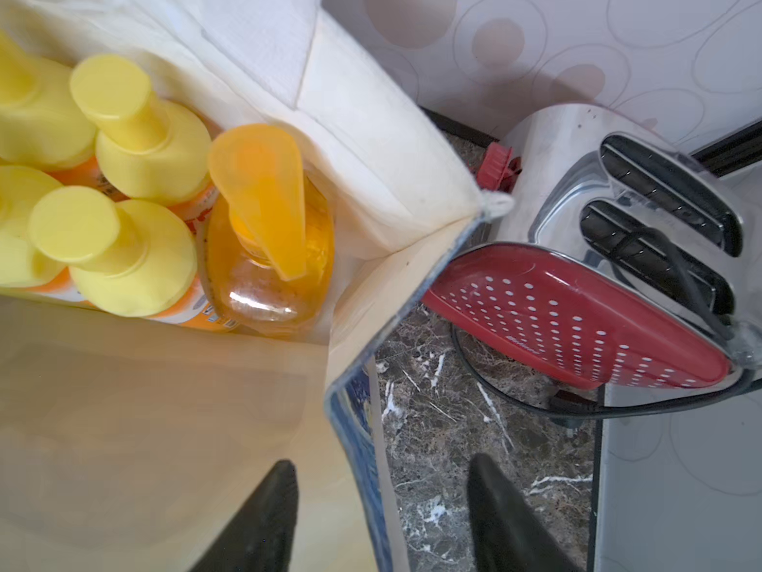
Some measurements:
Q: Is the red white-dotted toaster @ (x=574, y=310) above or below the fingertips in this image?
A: In the image, the red white-dotted toaster @ (x=574, y=310) is above the fingertips.
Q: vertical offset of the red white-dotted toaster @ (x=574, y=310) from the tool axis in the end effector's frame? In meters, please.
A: Move the gripper 0.040 m down.
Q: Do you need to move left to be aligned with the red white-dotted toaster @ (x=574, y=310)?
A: no
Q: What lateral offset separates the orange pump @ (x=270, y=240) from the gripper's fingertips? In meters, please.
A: Looks like 0.038 m to the left.
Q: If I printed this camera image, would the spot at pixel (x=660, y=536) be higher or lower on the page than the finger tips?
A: The spot at pixel (x=660, y=536) is lower in the camera image.
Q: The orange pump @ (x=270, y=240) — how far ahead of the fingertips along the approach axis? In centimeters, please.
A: Still 4.1 cm.
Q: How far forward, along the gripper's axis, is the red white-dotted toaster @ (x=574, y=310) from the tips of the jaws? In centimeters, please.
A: 15.8 cm along the approach axis.
